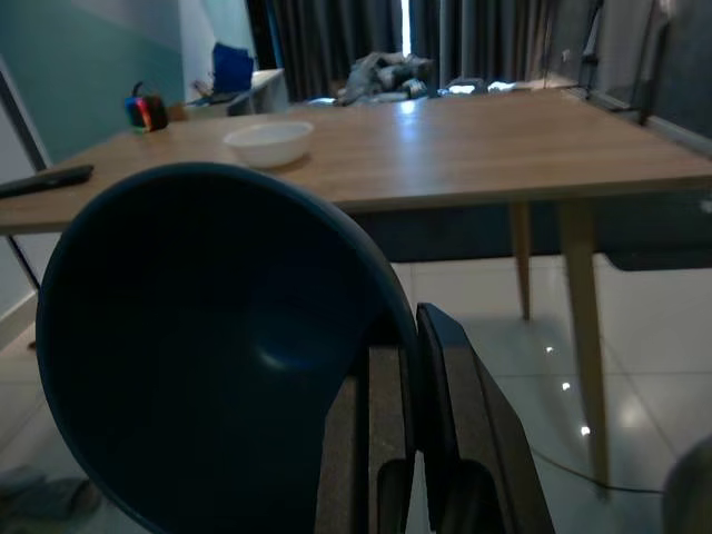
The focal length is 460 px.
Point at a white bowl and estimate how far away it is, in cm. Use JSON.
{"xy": [258, 150], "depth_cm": 74.7}
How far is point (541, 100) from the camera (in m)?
0.946
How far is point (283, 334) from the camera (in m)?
0.152
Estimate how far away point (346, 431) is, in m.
0.070
